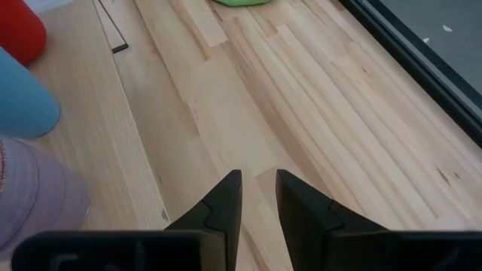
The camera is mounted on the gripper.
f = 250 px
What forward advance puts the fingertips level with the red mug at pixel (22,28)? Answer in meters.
about 0.202 meters
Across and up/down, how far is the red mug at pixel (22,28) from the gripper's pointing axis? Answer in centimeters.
25.6 centimeters left / 7.4 centimeters up
